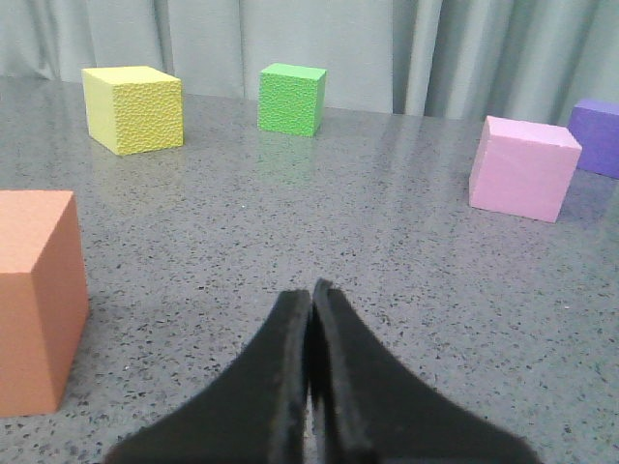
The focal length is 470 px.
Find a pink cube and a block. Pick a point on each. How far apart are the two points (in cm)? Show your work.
Pink cube: pixel (525, 163), depth ~ 34.8 cm
Block: pixel (44, 295), depth ~ 15.8 cm
Difference in the image plane ~ 25.3 cm
Depth difference = 34.8 - 15.8 = 19.0 cm
Distance = sqrt(difference in the image plane**2 + depth difference**2) = sqrt(25.3**2 + 19.0**2) = 31.6 cm
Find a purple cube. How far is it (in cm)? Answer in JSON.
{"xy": [594, 121], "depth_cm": 46.4}
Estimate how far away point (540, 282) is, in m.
0.283
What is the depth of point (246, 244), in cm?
29.0
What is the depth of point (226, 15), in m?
0.588
